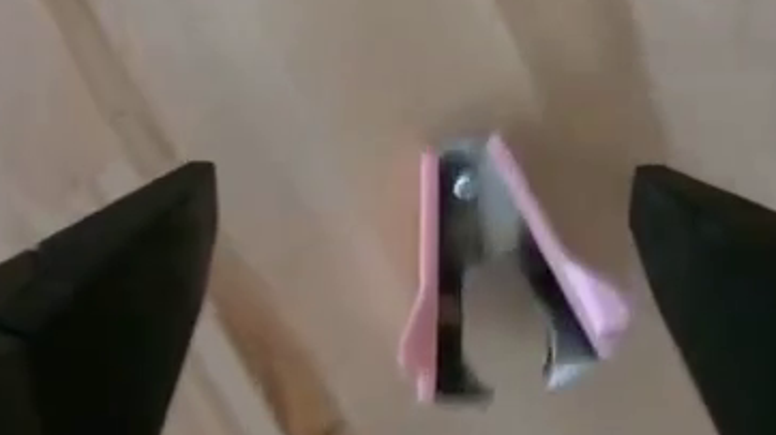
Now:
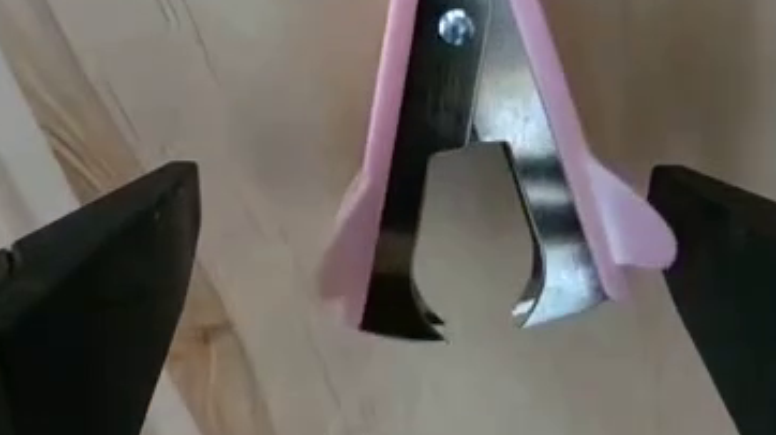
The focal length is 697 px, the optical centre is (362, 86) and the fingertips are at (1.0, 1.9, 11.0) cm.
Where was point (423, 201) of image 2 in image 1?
[463, 300]
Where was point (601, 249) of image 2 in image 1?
[588, 325]
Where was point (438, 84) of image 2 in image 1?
[460, 224]
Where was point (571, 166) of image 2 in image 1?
[557, 269]
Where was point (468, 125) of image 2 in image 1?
[485, 251]
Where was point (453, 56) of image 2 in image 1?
[466, 207]
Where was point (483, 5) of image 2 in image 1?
[480, 173]
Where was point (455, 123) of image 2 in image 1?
[476, 249]
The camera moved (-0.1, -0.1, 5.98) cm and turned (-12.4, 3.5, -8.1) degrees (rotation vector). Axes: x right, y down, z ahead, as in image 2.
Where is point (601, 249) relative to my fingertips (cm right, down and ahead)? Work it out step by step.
In image 1: (588, 325)
Lens distortion: small
Corrected for the turn = (588, 325) rotated by (12.4, -3.5, 8.1) degrees = (508, 188)
Disparity in x = 508 - 601 = -93 px
Pixels from centre = 508 - 362 = 146 px
Depth = (focal length · move right - pixels from centre · move ahead) / disparity = (697 · (-0.1) - 146 · 5.98) / (-93) = (-69.7 - 873.08) / (-93) = -942.78 / (-93) = 10.1 cm
Right of the camera = (x - centre x) · depth / focal length = (601 - 362) · 10.1 / 697 = 3.5 cm
Down from the camera = (y - centre y) · depth / focal length = (249 - 86) · 10.1 / 697 = 2.4 cm
From the fingertips = (right, down, depth) - fingertips = (3.5, 2.4, 10.1) - (1.0, 1.9, 11.0) = (2.5, 0.5, -0.9) cm
Between the fingers? maybe
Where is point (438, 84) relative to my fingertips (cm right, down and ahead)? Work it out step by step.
In image 1: (460, 224)
Lens distortion: small
Corrected for the turn = (460, 224) rotated by (12.4, -3.5, 8.1) degrees = (406, 81)
Disparity in x = 406 - 438 = -32 px
Pixels from centre = 406 - 362 = 44 px
Depth = (focal length · move right - pixels from centre · move ahead) / disparity = (697 · (-0.1) - 44 · 5.98) / (-32) = (-69.7 - 263.12) / (-32) = -332.82 / (-32) = 10.4 cm
Right of the camera = (x - centre x) · depth / focal length = (438 - 362) · 10.4 / 697 = 1.1 cm
Down from the camera = (y - centre y) · depth / focal length = (84 - 86) · 10.4 / 697 = 0.0 cm
From the fingertips = (right, down, depth) - fingertips = (1.1, 0.0, 10.4) - (1.0, 1.9, 11.0) = (0.1, -1.9, -0.6) cm
Between the fingers? no
